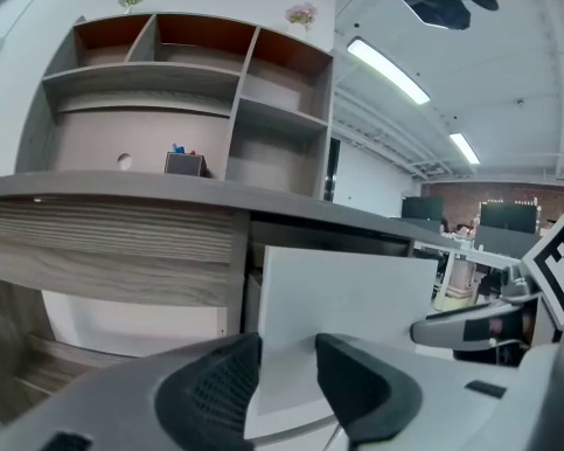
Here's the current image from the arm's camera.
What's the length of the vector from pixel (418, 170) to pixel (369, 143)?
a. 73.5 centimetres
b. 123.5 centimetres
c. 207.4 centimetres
b. 123.5 centimetres
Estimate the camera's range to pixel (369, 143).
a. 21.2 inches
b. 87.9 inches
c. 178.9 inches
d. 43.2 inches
b. 87.9 inches
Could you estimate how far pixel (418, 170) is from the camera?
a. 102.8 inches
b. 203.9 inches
a. 102.8 inches
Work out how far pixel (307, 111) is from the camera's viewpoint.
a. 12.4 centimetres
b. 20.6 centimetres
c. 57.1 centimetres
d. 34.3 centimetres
d. 34.3 centimetres
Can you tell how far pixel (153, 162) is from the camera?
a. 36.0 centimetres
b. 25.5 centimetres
b. 25.5 centimetres
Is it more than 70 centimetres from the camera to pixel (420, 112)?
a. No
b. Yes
b. Yes
